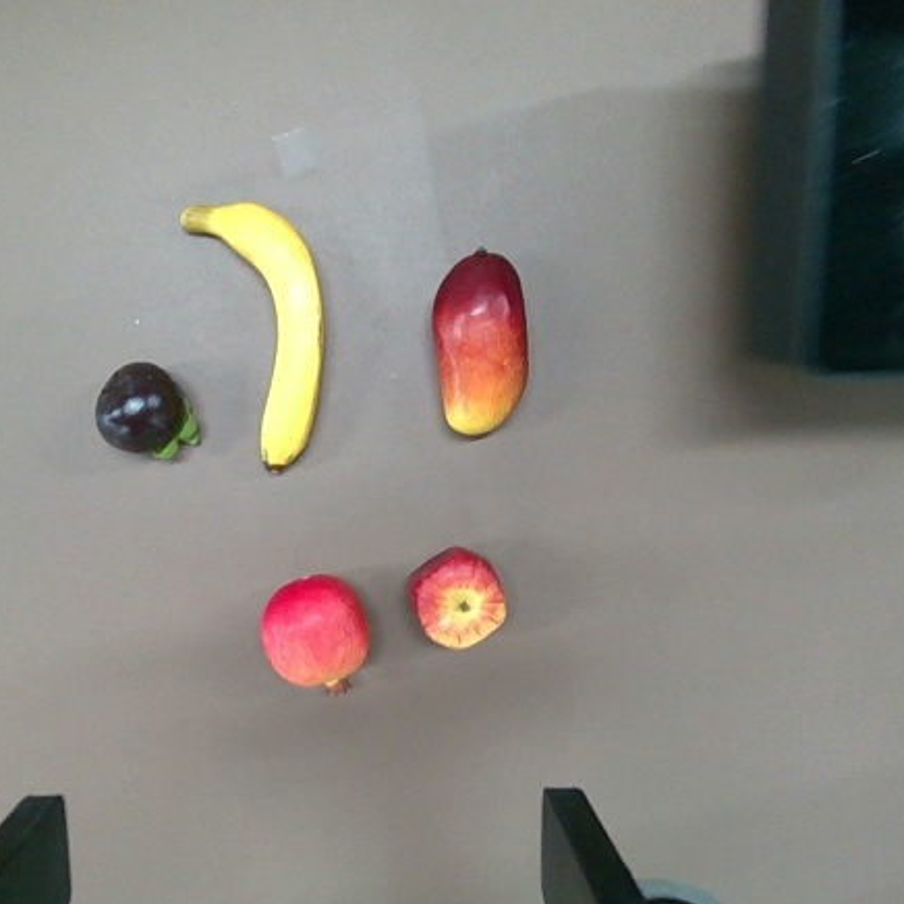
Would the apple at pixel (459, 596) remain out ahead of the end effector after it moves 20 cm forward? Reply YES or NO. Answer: YES
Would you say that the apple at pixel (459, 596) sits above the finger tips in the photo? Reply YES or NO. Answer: YES
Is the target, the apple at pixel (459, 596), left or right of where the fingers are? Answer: right
